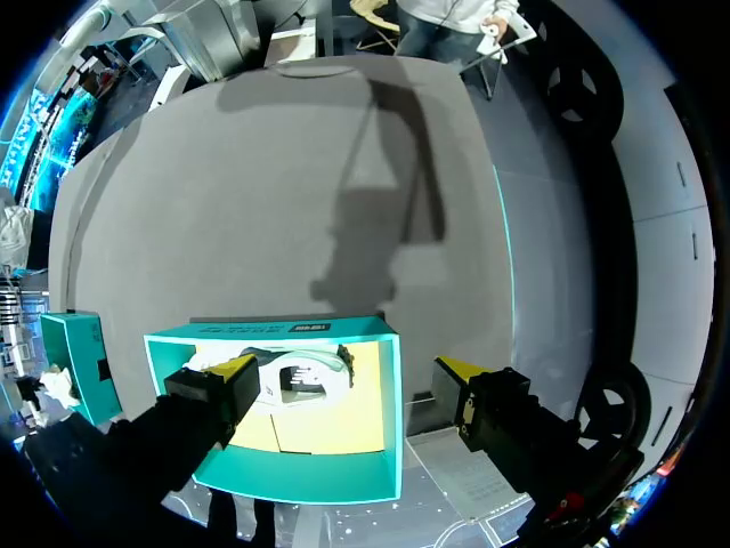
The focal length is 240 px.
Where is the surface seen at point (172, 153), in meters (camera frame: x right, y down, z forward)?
(-0.442, -0.287, 0.398)

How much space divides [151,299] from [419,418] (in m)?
0.62

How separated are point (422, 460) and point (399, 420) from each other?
0.446ft

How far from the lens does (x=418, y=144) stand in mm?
422

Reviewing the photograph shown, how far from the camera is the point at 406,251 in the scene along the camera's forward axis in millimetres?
413

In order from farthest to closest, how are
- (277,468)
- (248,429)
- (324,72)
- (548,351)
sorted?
(548,351)
(324,72)
(248,429)
(277,468)

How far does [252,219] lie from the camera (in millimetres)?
403

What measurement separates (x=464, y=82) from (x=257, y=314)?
6.950 feet

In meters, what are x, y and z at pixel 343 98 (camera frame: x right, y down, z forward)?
(-0.029, -0.372, 0.418)

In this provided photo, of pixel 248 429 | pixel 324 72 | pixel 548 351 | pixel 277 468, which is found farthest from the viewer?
pixel 548 351

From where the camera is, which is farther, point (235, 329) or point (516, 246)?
point (516, 246)

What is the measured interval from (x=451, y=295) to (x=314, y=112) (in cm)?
45.3

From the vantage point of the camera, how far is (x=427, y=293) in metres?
0.41

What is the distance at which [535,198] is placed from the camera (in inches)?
52.07

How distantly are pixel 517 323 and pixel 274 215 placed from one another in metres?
1.53

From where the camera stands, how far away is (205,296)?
393mm

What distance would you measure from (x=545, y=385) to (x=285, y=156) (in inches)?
83.37

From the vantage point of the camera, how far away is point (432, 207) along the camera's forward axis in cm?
41.8

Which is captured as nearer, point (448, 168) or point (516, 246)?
point (448, 168)

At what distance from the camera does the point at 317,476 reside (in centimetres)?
31.8

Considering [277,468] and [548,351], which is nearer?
[277,468]

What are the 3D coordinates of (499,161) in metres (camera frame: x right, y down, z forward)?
(0.967, -0.763, 1.315)

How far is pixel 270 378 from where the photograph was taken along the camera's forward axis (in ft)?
0.95
